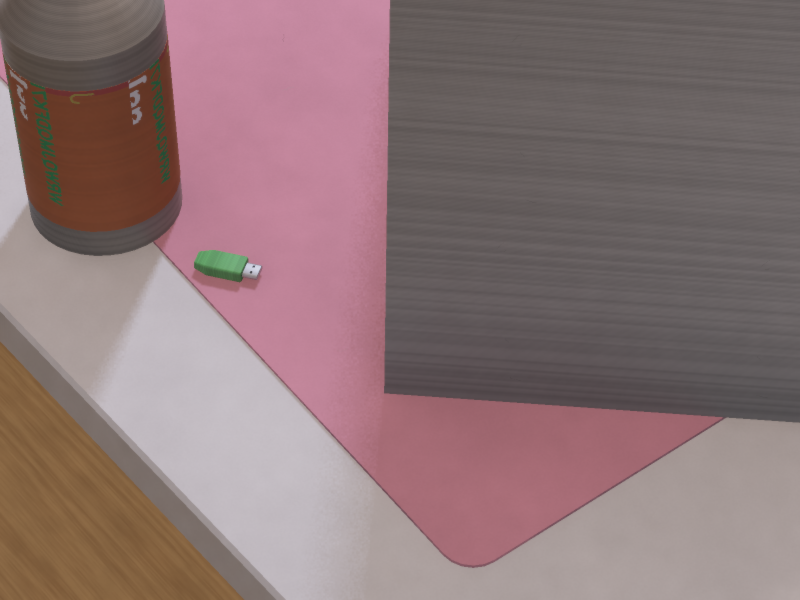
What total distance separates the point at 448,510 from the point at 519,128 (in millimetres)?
162

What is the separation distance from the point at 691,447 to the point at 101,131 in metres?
0.275

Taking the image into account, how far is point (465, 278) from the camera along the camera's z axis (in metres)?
0.741

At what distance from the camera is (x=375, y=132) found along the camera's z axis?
2.973 ft

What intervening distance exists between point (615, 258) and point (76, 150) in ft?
0.768

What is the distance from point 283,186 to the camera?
88.0cm

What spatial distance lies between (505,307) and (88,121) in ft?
0.624

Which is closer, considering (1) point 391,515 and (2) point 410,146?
(2) point 410,146

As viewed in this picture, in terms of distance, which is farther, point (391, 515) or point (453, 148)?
point (391, 515)

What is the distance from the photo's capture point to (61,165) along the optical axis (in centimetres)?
81.0

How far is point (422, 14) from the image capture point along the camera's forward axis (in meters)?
0.650

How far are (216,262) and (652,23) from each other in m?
0.264

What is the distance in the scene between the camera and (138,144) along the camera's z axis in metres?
0.810

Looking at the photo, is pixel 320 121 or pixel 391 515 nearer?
pixel 391 515

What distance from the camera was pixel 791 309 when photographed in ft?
2.426

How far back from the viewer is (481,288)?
74.5cm

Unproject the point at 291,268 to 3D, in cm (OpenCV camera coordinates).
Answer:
(-4.8, -1.4, 84.4)

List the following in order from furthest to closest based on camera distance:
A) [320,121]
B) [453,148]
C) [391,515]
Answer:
[320,121], [391,515], [453,148]

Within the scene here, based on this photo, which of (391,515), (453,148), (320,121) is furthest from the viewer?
(320,121)

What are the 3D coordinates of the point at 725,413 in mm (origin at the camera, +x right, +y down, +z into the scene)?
(134, 47, 787)

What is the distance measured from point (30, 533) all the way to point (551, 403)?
1154 mm

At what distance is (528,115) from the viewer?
2.227ft

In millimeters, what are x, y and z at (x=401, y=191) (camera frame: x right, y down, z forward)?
(1, -40, 711)
